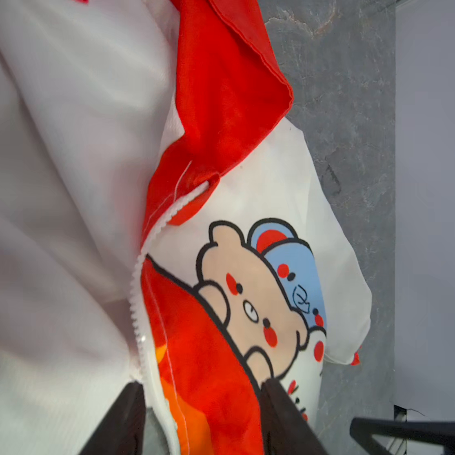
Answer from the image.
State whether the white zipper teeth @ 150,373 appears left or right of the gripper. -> left
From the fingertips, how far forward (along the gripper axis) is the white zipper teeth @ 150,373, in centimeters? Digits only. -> 3.1
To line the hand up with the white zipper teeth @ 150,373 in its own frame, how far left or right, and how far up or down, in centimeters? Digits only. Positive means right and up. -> -2.2, -2.6
